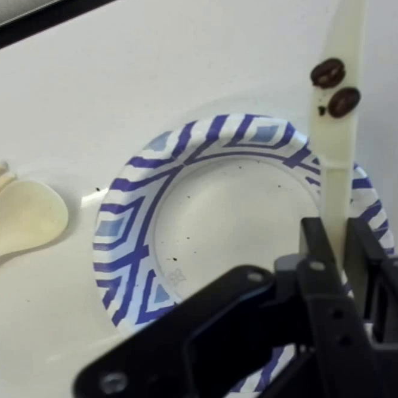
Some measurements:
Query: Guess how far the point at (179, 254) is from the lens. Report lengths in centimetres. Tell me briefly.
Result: Maybe 25.7cm.
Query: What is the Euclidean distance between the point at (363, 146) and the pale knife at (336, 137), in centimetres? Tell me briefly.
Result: Somewhere around 8.6cm.
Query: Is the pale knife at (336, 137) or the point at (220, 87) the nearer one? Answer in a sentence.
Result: The pale knife at (336, 137) is nearer the lens.
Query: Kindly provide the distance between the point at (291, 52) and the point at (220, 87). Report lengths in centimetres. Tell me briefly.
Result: approx 4.1cm
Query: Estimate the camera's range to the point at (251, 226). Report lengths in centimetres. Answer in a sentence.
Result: The point at (251, 226) sits about 24.8cm away.
